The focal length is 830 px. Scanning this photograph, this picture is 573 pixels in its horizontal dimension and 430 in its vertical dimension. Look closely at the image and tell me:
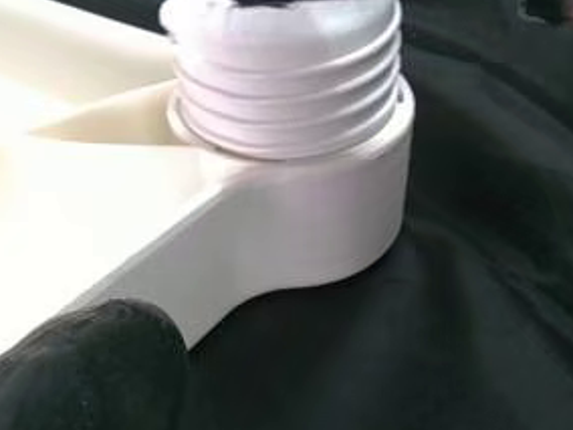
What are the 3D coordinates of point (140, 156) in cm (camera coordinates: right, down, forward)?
(-2.9, -1.1, 16.9)

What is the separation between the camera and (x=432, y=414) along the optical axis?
156 millimetres

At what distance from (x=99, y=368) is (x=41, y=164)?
0.096m

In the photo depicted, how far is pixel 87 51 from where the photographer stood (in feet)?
0.695

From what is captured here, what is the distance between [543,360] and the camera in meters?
0.165

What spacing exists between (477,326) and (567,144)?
0.069 metres

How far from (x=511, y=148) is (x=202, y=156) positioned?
91mm

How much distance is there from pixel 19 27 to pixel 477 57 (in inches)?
5.06

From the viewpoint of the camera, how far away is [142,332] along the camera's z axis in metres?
0.093

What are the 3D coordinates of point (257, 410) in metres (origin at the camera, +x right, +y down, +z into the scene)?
(-0.006, 0.039, 0.160)

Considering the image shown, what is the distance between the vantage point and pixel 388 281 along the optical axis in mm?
187

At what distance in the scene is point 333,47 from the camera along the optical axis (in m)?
0.154

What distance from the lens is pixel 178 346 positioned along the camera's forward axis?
0.102 meters

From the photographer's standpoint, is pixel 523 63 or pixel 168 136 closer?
pixel 168 136

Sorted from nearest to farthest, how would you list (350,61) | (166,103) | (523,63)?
1. (350,61)
2. (166,103)
3. (523,63)

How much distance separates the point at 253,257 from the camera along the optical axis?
0.583ft

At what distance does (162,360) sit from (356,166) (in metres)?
0.086

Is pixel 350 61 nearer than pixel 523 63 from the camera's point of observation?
Yes

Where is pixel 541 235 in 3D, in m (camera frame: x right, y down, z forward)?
(0.063, 0.005, 0.195)

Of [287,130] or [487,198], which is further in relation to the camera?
[487,198]

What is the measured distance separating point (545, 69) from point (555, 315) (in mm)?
92

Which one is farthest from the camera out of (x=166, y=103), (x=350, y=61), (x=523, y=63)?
(x=523, y=63)

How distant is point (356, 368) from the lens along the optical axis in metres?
0.166
